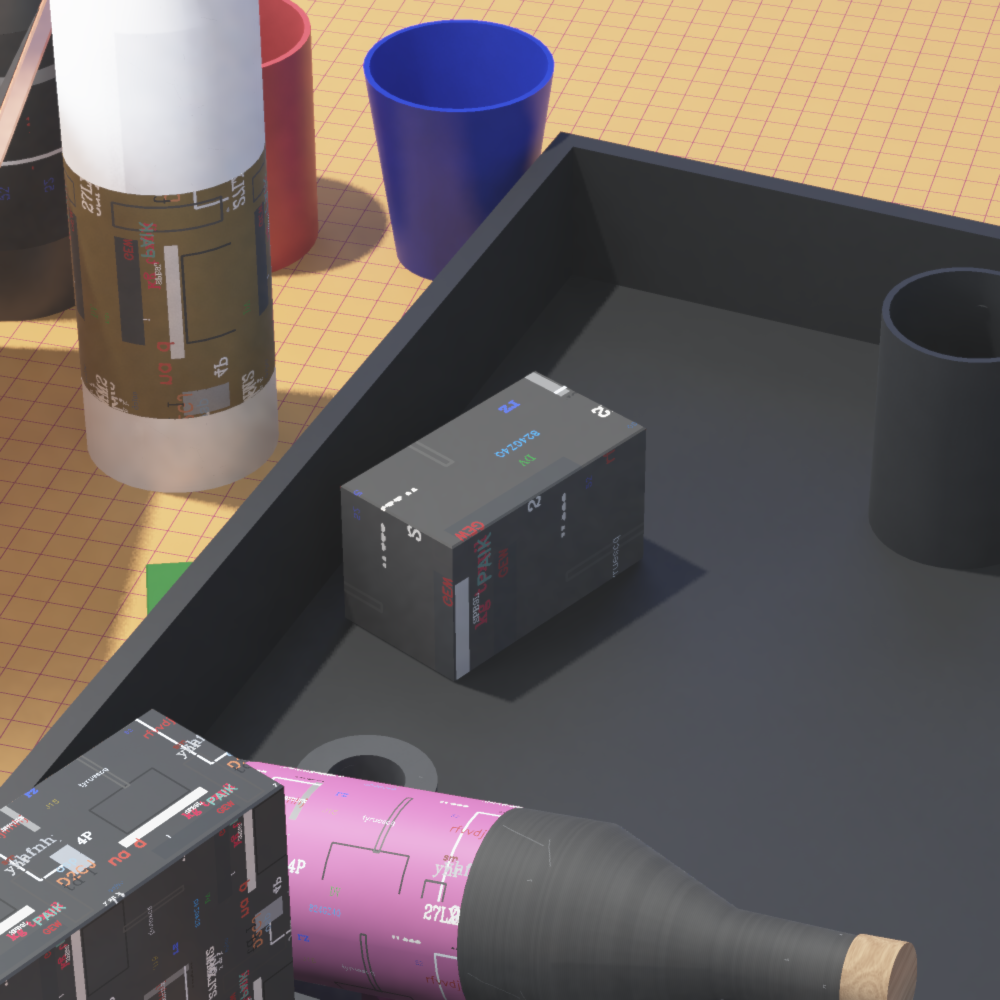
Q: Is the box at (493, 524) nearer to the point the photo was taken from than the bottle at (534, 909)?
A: No.
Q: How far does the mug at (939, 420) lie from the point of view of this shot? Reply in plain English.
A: Estimated at 5.1ft.
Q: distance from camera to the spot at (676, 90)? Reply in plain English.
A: Maybe 6.4ft.
